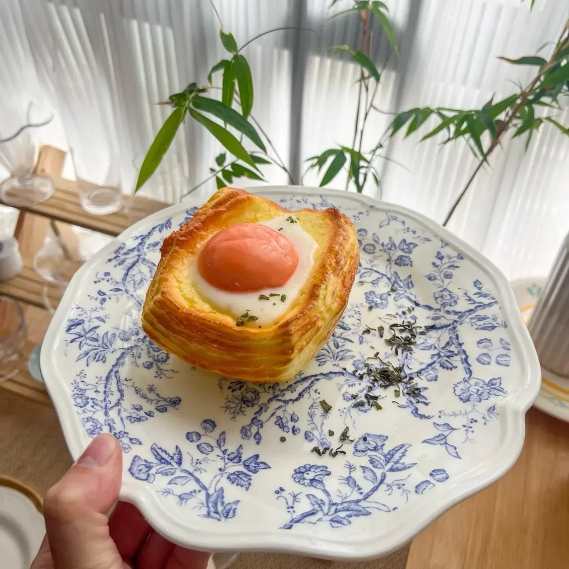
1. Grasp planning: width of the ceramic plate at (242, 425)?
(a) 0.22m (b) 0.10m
(a) 0.22m
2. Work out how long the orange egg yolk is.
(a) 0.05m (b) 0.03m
(a) 0.05m
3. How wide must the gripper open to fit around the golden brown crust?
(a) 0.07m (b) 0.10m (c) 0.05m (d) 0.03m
(b) 0.10m
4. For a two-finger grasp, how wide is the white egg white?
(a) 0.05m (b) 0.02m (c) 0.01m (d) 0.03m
(a) 0.05m
